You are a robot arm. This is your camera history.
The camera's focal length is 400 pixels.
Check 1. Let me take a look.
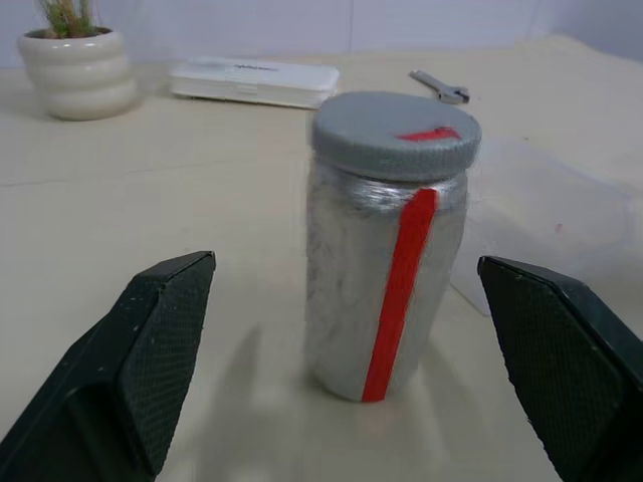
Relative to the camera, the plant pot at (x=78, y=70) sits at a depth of 0.363 m.
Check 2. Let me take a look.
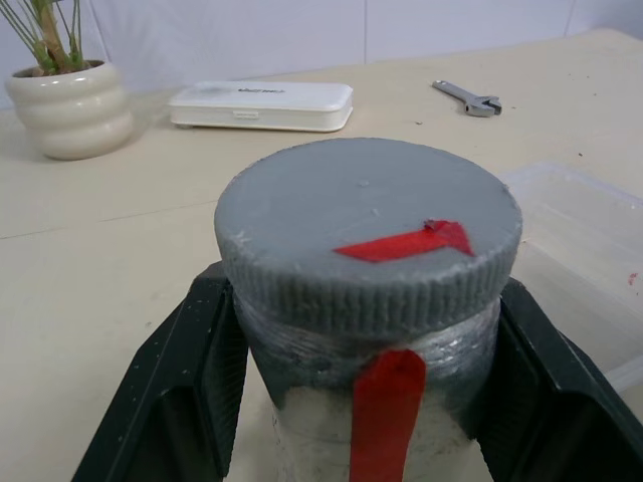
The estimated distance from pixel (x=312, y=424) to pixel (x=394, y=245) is 0.034 m.
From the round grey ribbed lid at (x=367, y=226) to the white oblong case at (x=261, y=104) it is 0.362 m.
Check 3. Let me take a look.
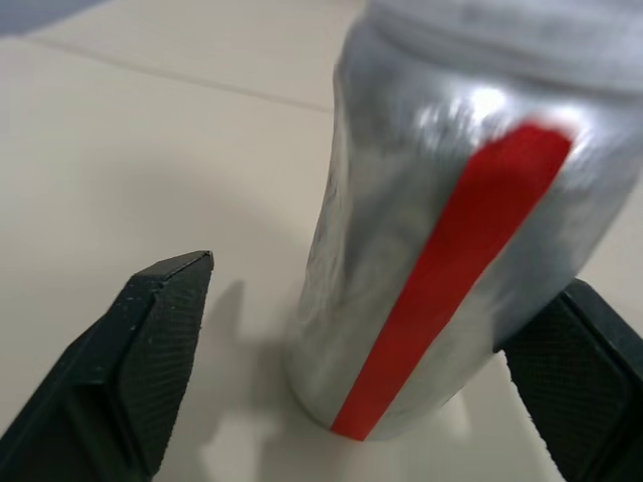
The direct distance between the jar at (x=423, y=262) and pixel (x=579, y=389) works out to 0.035 m.
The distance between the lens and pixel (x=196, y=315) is 0.088 m.
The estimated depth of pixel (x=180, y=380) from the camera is 0.077 m.
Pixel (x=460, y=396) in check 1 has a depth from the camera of 0.166 m.
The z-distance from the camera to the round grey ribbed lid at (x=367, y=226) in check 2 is 0.060 m.
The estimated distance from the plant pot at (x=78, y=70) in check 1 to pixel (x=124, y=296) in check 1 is 0.389 m.
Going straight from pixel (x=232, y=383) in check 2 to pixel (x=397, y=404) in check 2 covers 0.030 m.
